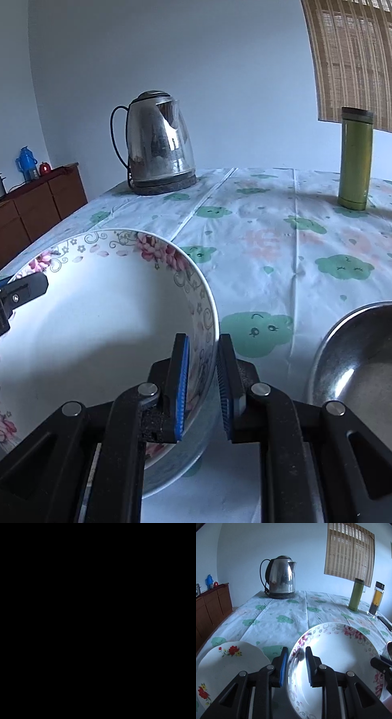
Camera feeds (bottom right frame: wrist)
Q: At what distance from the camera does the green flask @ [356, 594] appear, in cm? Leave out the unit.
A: 40.7
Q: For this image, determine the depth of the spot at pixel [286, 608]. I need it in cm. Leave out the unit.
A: 39.0
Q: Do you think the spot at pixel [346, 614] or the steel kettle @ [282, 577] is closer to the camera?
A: spot at pixel [346, 614]
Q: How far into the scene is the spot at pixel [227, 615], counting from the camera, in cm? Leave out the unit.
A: 186.3
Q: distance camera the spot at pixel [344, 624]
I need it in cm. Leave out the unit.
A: 15.3
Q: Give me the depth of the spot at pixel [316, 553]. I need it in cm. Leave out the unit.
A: 132.9
